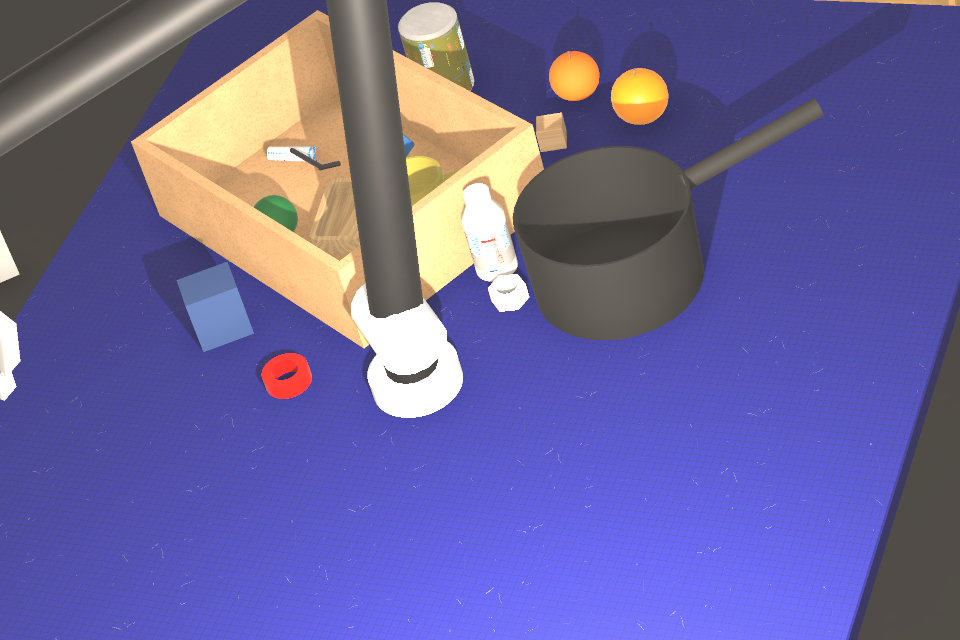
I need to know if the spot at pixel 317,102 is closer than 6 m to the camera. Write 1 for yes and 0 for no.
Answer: 1
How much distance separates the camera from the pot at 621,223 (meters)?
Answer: 3.14 m
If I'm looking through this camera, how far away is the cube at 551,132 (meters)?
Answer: 3.25 m
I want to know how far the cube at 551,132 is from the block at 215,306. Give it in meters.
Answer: 0.46 m
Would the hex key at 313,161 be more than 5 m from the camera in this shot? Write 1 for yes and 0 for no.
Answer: 0
